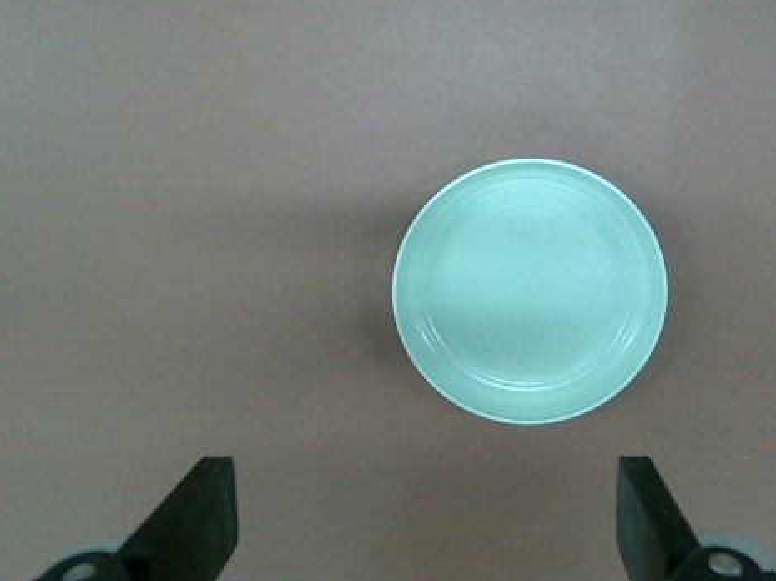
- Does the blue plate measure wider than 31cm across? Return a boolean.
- False
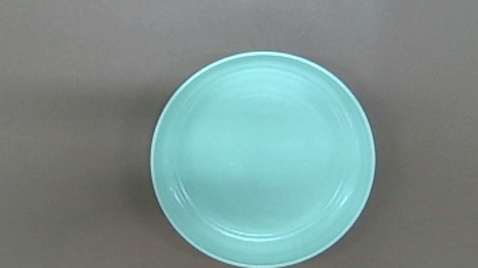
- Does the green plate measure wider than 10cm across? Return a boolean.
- True
